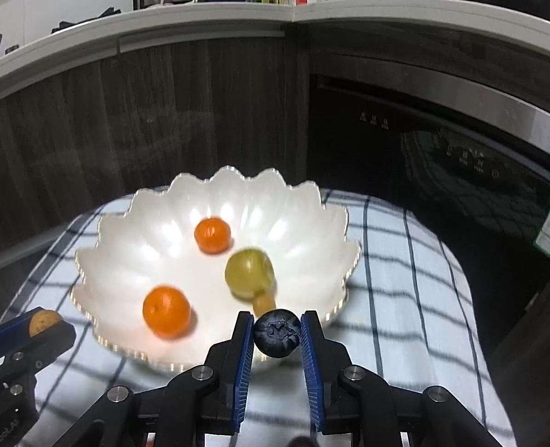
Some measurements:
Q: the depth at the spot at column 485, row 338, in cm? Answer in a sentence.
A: The spot at column 485, row 338 is at a depth of 36.7 cm.
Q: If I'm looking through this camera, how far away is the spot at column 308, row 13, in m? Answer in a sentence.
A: From where the picture was taken, the spot at column 308, row 13 is about 0.466 m away.
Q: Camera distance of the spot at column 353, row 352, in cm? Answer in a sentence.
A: Along the camera's viewing axis, the spot at column 353, row 352 is 22.4 cm out.
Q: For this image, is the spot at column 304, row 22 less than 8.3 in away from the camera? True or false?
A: false
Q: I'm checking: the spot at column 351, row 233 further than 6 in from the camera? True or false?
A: true
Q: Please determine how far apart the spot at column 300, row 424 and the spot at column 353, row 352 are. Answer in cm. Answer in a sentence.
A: The vector from the spot at column 300, row 424 to the spot at column 353, row 352 has a length of 8.1 cm.
